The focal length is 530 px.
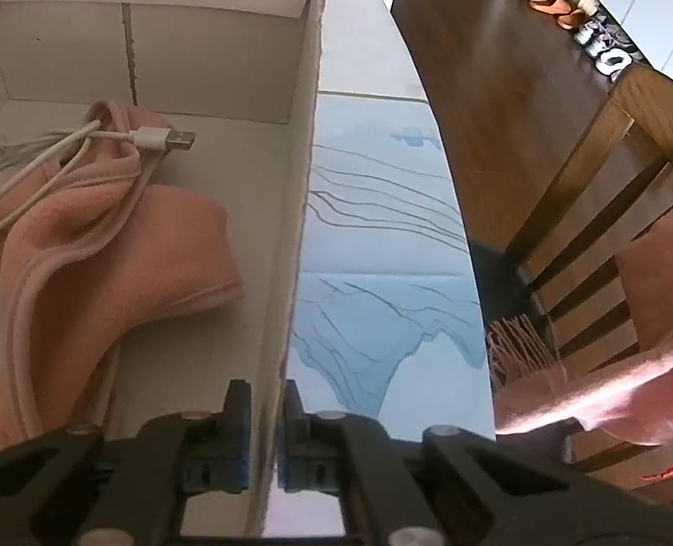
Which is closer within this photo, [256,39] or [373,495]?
[373,495]

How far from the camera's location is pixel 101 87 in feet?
0.994

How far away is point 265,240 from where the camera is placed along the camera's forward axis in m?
0.284

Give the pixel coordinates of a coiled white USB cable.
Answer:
(49,168)

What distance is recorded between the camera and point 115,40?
276 millimetres

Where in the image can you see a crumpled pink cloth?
[120,267]

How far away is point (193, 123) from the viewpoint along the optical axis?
0.320 metres

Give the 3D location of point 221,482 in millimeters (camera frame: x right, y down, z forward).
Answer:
(-21, 40, 92)

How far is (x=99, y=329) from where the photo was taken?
194 millimetres

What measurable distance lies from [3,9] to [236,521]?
0.311 m

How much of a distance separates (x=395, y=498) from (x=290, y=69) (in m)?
0.278

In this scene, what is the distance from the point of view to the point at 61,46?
0.901 ft

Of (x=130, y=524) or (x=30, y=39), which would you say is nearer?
(x=130, y=524)

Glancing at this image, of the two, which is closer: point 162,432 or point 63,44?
point 162,432

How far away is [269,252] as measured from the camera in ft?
0.916

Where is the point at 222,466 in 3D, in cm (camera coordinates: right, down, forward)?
(-2.0, 3.6, 9.1)

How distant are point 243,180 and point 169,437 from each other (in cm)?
23.4

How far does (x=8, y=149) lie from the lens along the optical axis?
267mm

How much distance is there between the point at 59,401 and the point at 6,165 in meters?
0.166
